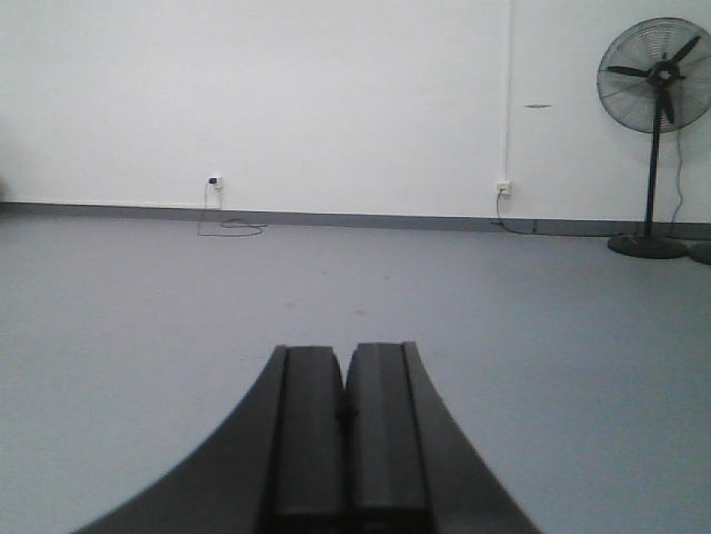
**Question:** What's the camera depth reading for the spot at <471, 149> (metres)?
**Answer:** 3.41 meters.

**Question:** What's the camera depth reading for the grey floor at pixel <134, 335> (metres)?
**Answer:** 2.31 meters.

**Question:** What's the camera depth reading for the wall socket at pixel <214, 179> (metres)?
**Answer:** 3.90 meters.

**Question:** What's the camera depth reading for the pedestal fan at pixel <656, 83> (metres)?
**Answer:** 2.89 meters.

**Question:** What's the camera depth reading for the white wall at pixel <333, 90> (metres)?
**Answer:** 3.49 meters.

